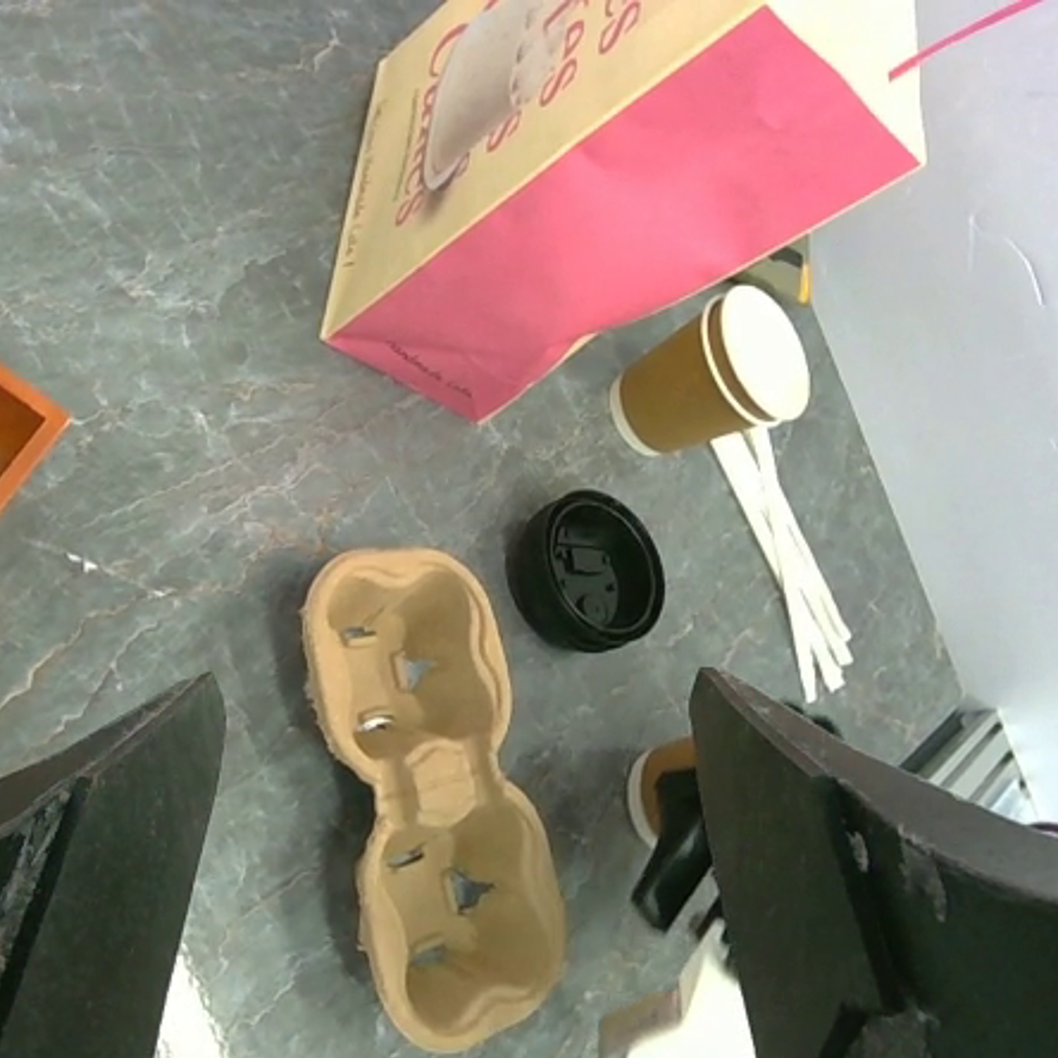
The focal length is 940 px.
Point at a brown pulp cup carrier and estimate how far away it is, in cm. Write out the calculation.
Pixel: (463, 916)
Opposite edges: (374, 552), (489, 1034)
Size in pixels = √((489 - 374)² + (1034 - 552)²) = 496 px
Actual size ≈ 21.3 cm
Depth = focal length × actual size / size in pixels = 940 × 21.3 / 496 = 40.4 cm
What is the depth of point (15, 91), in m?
0.419
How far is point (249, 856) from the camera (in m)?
0.395
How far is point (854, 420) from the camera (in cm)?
87.5
